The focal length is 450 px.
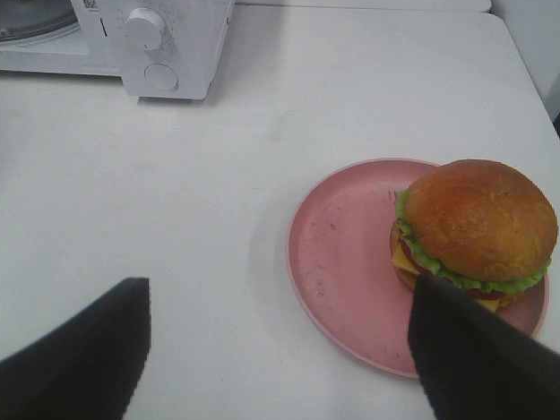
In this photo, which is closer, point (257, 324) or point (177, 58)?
point (257, 324)

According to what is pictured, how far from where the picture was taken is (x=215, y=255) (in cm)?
40.6

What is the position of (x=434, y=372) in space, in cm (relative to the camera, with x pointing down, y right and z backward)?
(3.8, 3.6, -10.8)

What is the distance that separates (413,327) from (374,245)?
286 mm

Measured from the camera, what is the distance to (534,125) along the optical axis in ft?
1.661

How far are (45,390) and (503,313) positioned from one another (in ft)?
1.179

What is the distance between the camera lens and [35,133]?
50.5cm

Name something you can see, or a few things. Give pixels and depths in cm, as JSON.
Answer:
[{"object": "round pink plastic-looking plate", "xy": [352, 264], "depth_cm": 39.3}]

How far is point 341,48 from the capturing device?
0.601 m

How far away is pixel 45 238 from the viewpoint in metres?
0.420

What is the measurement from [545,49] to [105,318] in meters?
0.611

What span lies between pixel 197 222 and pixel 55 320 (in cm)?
14.2

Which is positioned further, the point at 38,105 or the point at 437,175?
the point at 38,105

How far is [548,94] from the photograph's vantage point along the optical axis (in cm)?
53.8

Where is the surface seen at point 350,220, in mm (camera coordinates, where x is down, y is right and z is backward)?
(10, 66, -419)

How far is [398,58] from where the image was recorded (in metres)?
0.586

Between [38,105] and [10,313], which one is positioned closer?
[10,313]

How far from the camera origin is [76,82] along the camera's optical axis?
0.560 metres
